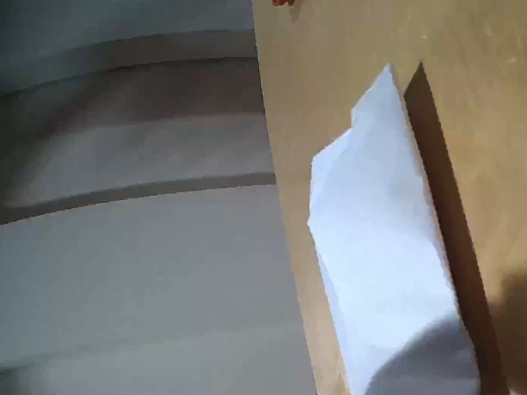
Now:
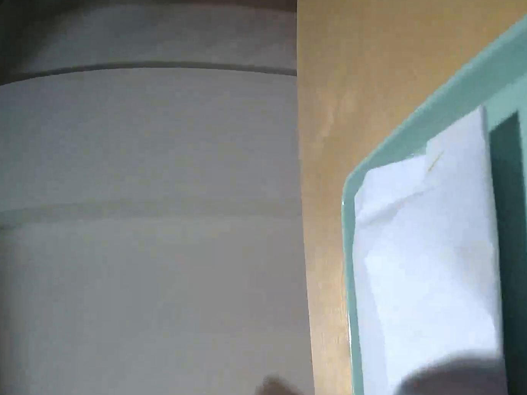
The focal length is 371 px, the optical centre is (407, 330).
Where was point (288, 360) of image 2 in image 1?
out of view
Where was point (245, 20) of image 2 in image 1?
[226, 129]
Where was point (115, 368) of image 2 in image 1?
out of view
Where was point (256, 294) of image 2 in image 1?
out of view
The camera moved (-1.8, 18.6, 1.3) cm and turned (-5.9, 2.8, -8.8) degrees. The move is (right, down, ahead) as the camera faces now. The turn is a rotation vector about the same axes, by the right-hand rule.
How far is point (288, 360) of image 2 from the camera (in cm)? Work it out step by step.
Match in image 1: out of view, so can't triangulate
Estimated depth ≈ 154.8 cm
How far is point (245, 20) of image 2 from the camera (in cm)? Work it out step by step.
Match in image 1: (226, 129)
Lens distortion: too large to triangulate
Estimated depth ≈ 141.7 cm
